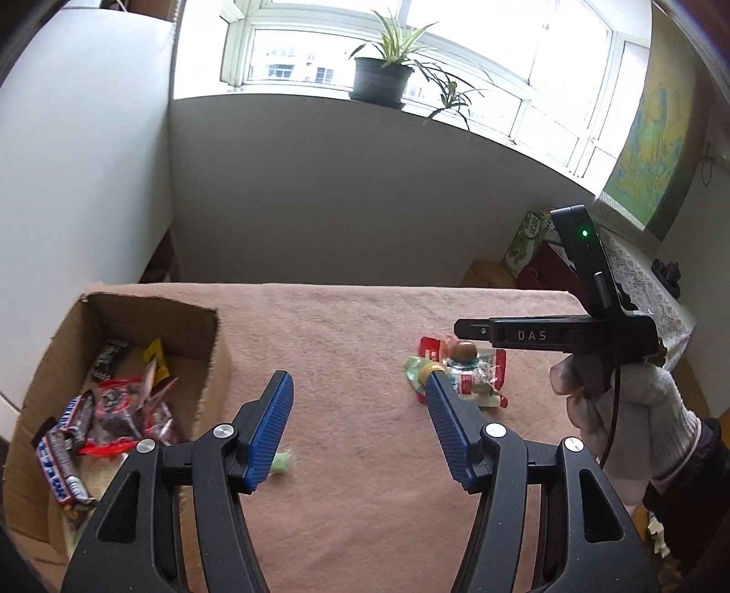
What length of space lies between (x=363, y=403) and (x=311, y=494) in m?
0.09

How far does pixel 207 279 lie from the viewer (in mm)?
774

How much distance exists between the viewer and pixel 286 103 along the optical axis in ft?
1.62

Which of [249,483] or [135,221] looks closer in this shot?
[249,483]

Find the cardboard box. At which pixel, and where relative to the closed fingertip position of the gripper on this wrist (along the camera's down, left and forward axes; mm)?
(137, 315), offset (-23, 198, 62)

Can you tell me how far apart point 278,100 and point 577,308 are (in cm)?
76.1

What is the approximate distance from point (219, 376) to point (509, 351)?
32.1 centimetres

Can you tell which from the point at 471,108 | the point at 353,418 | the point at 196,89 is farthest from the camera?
the point at 471,108

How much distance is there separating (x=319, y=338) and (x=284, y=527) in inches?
7.05

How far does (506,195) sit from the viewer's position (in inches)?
30.60

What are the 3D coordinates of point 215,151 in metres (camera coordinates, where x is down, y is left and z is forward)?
(-0.356, 0.339, 0.526)

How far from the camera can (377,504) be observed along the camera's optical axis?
170 millimetres

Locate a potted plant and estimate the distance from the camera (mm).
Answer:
(379,78), 493 mm

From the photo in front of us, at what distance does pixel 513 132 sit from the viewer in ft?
4.34

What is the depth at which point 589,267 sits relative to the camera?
14.1cm

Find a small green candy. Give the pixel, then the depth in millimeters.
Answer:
(281, 463), 178 millimeters

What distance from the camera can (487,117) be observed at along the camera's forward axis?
4.145 feet

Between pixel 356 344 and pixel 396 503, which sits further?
pixel 356 344

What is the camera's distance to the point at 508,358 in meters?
0.30

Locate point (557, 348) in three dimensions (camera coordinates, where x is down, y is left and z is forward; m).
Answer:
(0.030, -0.130, 0.148)
